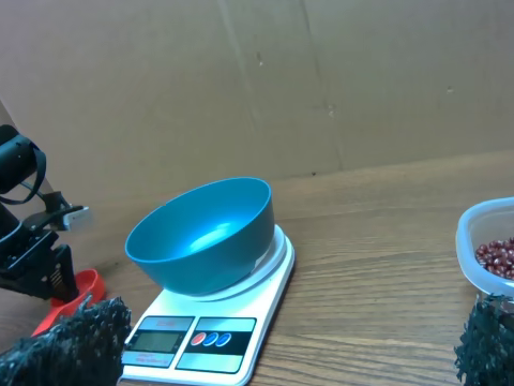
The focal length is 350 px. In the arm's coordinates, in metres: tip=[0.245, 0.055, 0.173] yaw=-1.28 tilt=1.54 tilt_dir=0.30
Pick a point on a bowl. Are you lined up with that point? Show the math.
Bowl: pixel (201, 236)
Going straight down, the gripper lands: below the picture
Offset right in the picture ≈ -0.176 m
Offset up in the picture ≈ 0.317 m
Picture right, in the arm's axes = (cos(yaw), sin(yaw)) = (cos(-1.28), sin(-1.28)) = (0.287, -0.958)
Picture up, in the arm's axes = (-sin(yaw), cos(yaw)) = (0.958, 0.287)
Move = offset right · picture right + offset up · picture up = -0.176 · (0.287, -0.958) + 0.317 · (0.958, 0.287) = (0.253, 0.260) m
Target = tip + move = (0.245, 0.055) + (0.253, 0.260) = (0.498, 0.315) m
Length of the move = √(0.253² + 0.260²) = 0.363 m
Lined up (within 0.02 m)? 0.363 ≥ 0.02, so no
